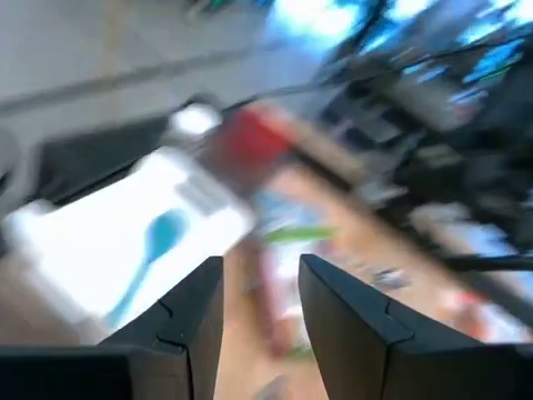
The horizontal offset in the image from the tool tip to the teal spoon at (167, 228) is 7.9 centimeters left.
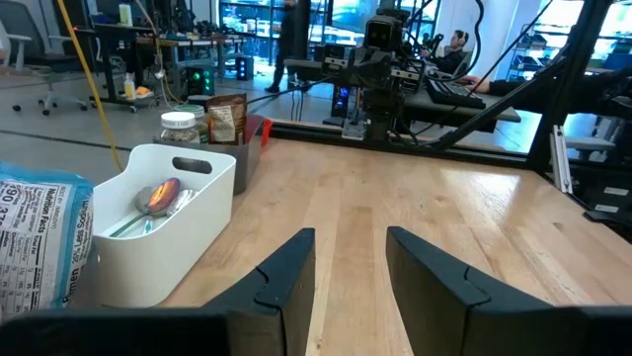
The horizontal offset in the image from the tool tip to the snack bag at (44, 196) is 18.3 centimeters left.
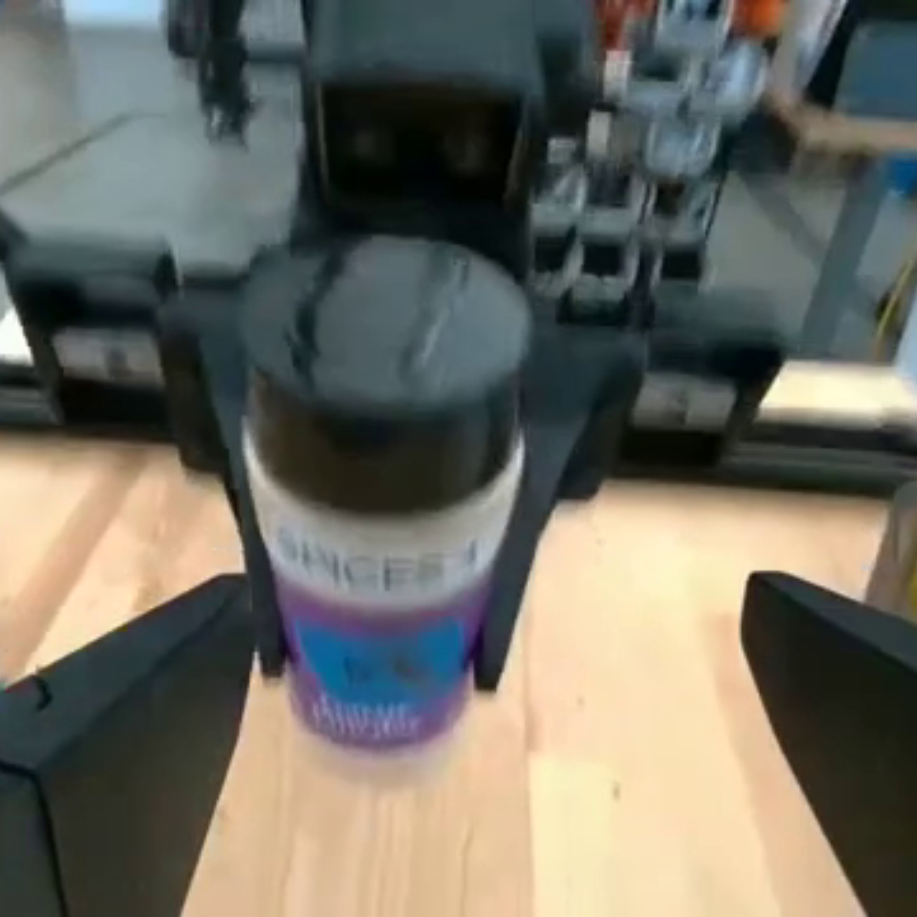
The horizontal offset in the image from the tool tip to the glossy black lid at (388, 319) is 1.5 centimeters left.
